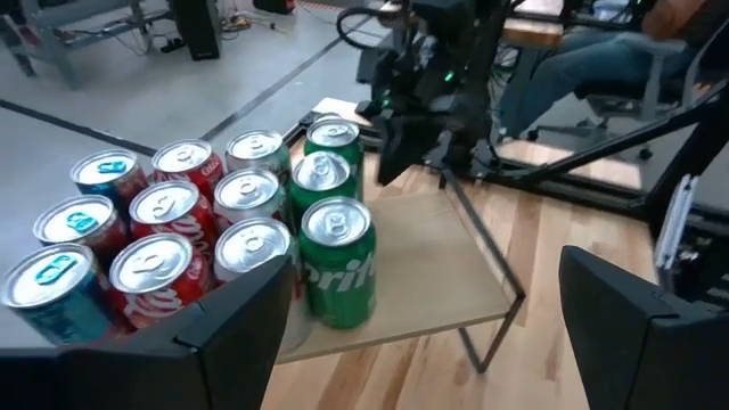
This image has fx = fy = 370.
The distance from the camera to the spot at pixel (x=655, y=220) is 0.669 m.
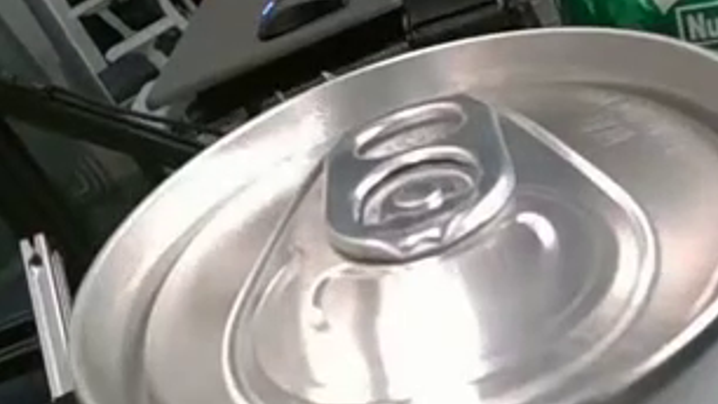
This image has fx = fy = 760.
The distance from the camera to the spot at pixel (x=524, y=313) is 0.061 m.
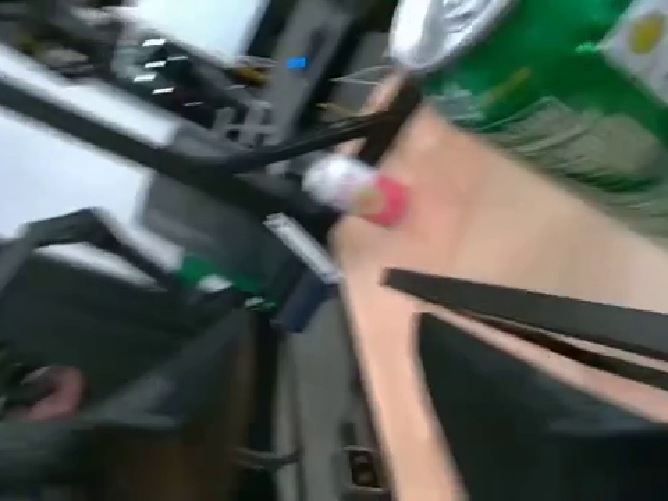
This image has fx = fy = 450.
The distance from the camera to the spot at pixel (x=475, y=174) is 0.519 m.
